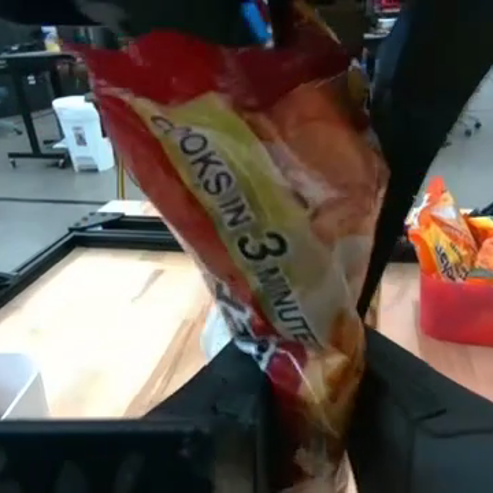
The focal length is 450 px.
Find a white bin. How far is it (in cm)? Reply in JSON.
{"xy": [91, 152], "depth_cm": 393.1}
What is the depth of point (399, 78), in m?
0.077
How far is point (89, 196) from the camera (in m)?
3.419
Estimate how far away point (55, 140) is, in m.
4.677
